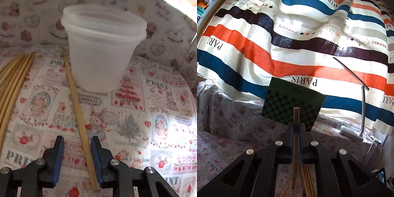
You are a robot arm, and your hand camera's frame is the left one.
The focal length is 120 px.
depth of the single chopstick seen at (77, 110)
146 mm

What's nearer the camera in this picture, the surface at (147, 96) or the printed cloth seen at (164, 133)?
the printed cloth seen at (164, 133)

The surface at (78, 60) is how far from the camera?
134 mm

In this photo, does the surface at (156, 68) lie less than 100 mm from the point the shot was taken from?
no

